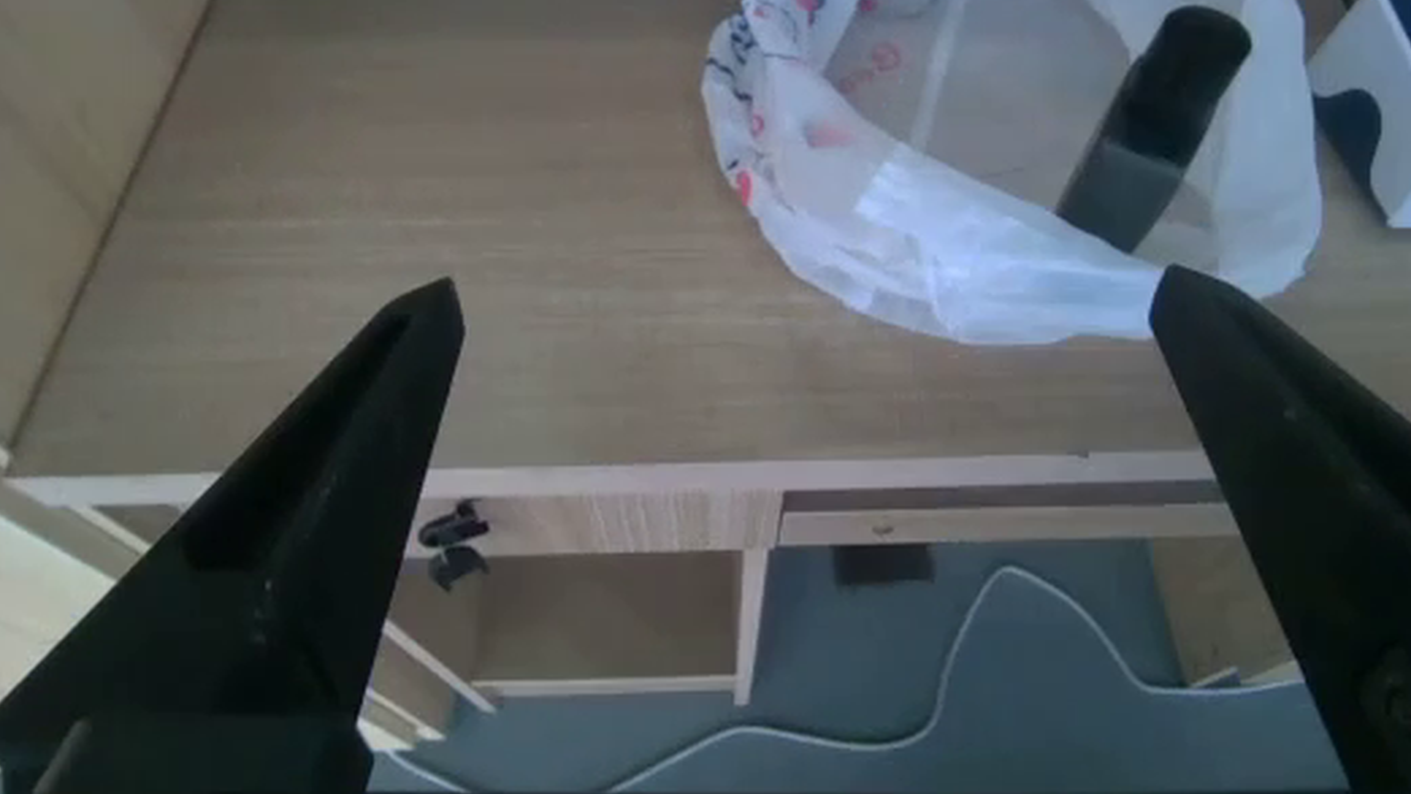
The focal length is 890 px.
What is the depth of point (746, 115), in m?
0.427
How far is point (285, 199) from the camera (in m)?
0.431
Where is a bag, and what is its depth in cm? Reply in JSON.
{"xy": [957, 4], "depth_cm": 51.2}
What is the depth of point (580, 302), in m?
0.403
